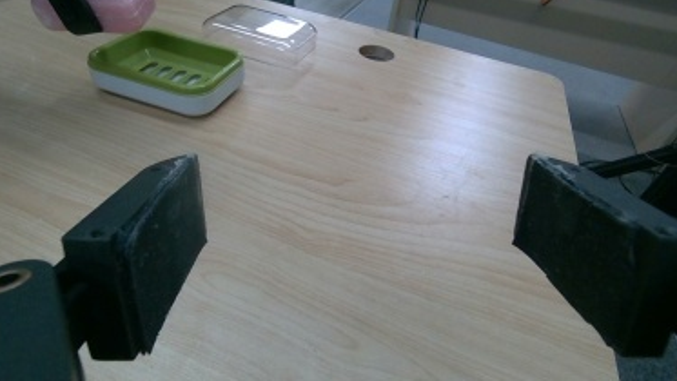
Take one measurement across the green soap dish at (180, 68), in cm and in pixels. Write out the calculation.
Actual size ≈ 13.6 cm
Opposite edges: (92, 51), (234, 88)
Size in the image = √((234 - 92)² + (88 - 51)²) = 147 px
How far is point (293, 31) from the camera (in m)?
0.49
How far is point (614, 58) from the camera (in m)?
1.35
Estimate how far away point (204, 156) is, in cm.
33.4
